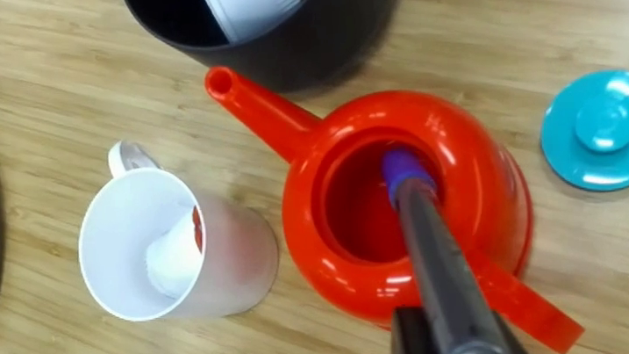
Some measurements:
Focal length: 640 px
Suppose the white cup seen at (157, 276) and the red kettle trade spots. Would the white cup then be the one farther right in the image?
Yes.
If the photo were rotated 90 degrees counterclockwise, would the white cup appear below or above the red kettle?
Below.
